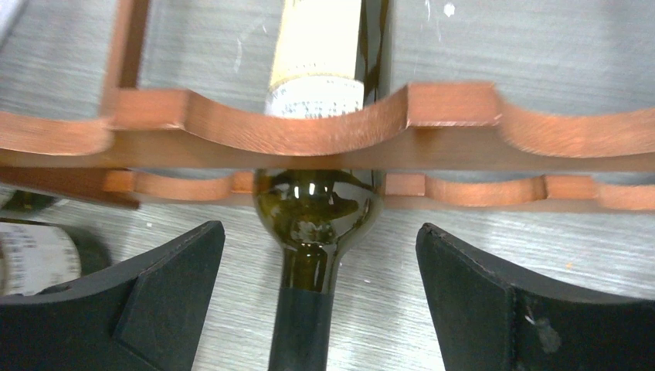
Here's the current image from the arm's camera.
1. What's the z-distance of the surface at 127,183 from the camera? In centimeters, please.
Maybe 22.2 cm.
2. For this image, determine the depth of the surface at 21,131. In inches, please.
It's about 5.0 in away.
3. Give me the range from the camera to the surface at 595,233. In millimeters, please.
224 mm.
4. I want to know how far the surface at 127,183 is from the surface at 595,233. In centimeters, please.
~31.8 cm
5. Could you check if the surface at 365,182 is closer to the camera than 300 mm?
Yes.
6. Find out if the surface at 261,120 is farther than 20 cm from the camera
No.
